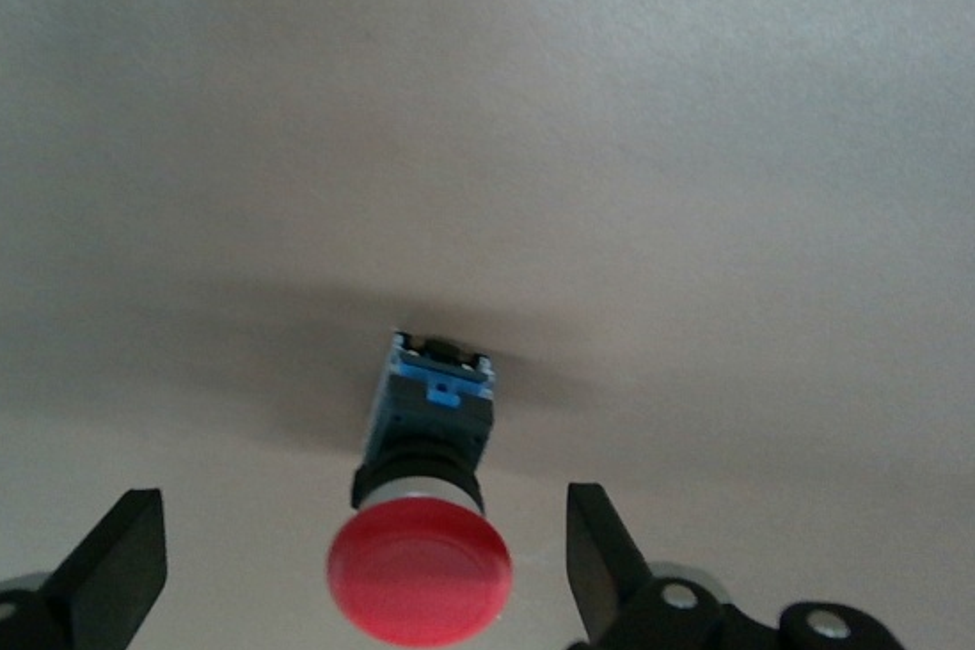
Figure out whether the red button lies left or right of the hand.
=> right
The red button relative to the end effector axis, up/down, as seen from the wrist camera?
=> 0.2 cm down
